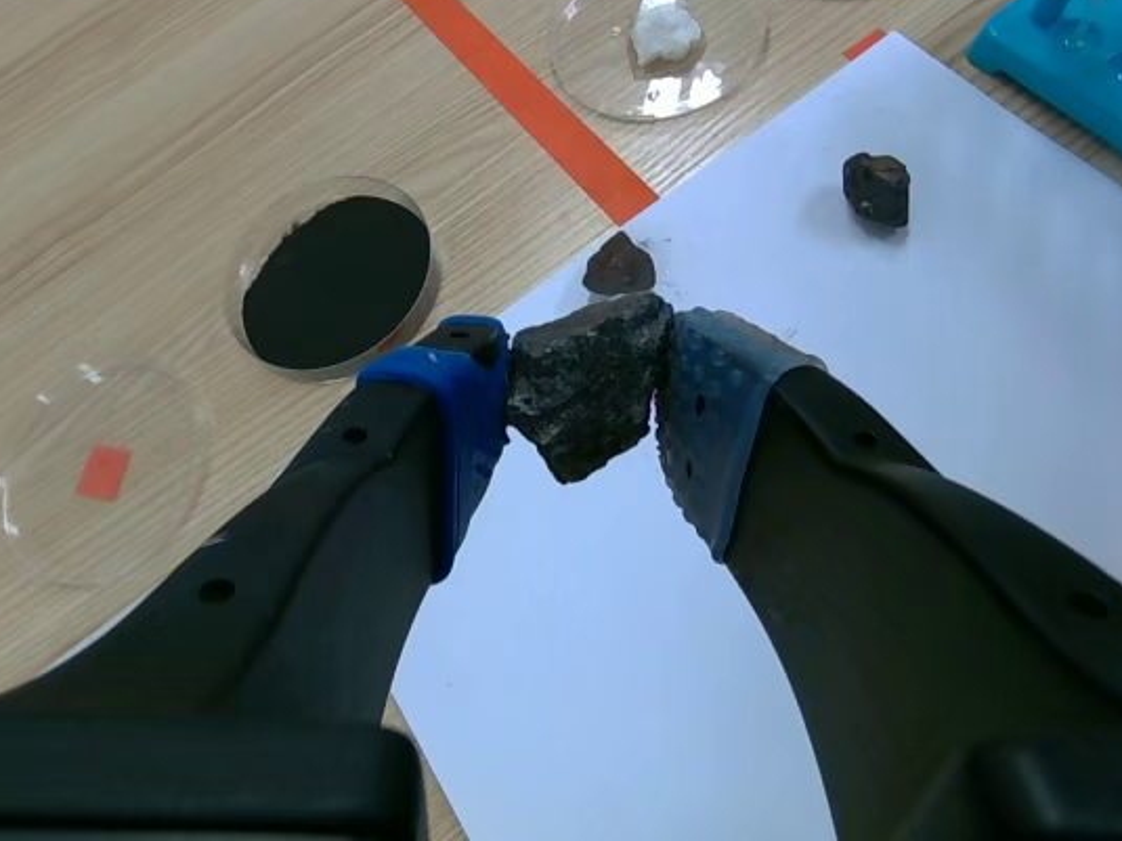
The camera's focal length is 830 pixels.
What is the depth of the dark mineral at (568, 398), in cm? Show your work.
Real size ≈ 2.7 cm
Endpoints: (508, 421), (667, 362)
Size in pixels = √((667 − 508)² + (421 − 362)²) = 170 px
Distance = focal length × real size ÷ size in pixels = 830 × 2.7 ÷ 170 = 13.2 cm
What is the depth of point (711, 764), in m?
0.235
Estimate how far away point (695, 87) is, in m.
0.338
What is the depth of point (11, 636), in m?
0.302
